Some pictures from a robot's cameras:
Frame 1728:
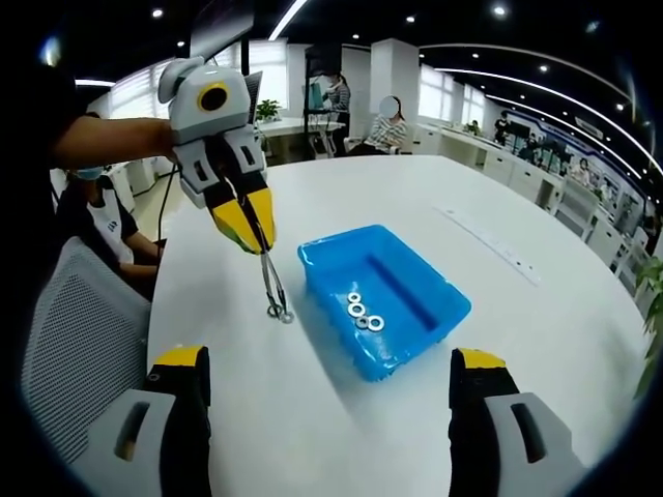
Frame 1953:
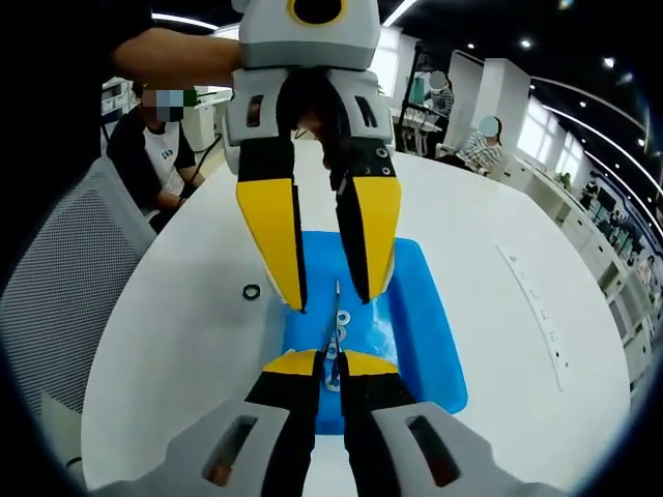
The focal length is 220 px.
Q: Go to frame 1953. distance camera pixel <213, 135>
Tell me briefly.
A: I'd say 280.2 cm.
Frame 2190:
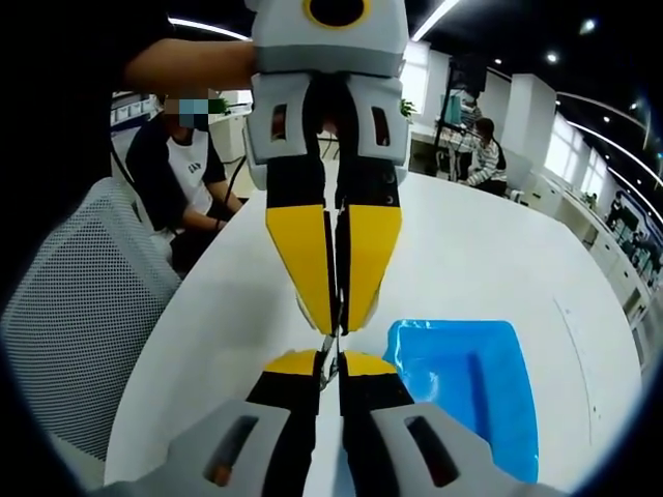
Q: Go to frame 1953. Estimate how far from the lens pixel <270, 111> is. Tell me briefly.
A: Roughly 8.2 cm.
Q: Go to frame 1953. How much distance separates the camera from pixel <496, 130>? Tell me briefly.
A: The depth is 136.6 cm.
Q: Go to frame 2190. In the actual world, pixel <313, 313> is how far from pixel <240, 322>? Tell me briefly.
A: About 14.9 cm, straight-line.
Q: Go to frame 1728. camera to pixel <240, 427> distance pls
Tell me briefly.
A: About 13.3 cm from the camera.
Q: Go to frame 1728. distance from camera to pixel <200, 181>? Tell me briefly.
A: It's 14.8 cm away.
